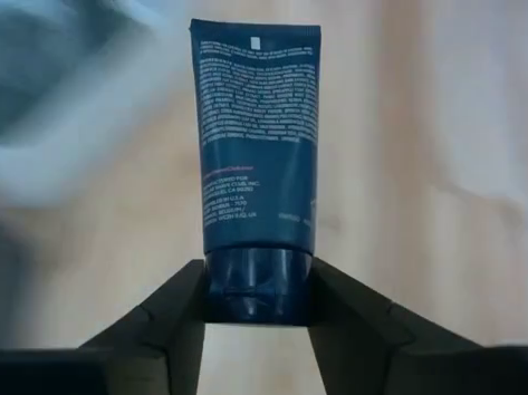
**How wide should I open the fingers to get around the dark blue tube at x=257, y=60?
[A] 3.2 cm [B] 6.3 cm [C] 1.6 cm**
A

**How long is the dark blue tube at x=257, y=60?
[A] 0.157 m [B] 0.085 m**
B

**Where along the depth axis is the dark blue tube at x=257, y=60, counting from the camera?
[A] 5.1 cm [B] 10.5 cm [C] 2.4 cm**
B

